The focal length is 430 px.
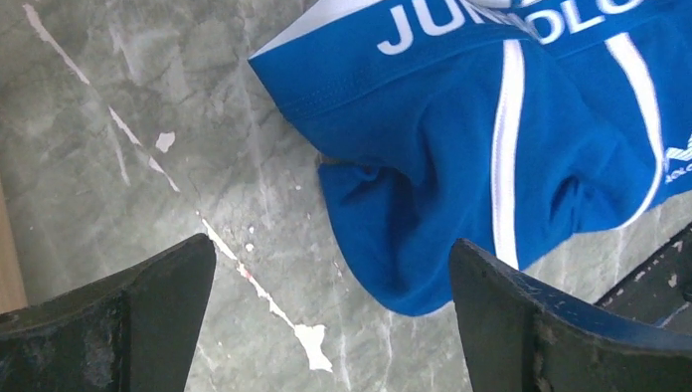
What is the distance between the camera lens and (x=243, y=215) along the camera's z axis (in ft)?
0.640

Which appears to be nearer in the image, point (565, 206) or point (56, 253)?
point (56, 253)

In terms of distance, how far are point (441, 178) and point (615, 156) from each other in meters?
0.108

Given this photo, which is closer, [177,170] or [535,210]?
[177,170]

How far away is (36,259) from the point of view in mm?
170

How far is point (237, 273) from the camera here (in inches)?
7.99

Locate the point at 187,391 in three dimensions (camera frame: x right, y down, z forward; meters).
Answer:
(-0.079, 0.097, 0.213)

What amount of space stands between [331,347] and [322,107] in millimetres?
137

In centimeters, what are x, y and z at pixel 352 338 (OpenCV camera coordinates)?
(0.4, 7.9, 23.9)

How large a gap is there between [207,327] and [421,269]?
0.106m

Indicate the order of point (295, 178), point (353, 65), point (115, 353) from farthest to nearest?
point (295, 178) > point (353, 65) > point (115, 353)

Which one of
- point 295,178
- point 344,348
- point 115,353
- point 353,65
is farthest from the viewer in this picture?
point 344,348

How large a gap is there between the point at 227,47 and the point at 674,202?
0.319 meters

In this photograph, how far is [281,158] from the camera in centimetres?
19.3

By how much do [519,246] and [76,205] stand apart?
0.635 ft

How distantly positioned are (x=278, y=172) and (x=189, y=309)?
84 millimetres

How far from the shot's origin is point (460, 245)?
135 millimetres

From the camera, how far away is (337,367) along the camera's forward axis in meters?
0.242

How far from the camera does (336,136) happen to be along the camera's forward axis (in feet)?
0.566

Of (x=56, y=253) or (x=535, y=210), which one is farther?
(x=535, y=210)

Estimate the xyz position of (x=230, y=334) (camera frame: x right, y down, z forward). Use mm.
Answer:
(-57, 68, 212)

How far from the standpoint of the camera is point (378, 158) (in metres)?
0.173

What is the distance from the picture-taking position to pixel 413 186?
172mm
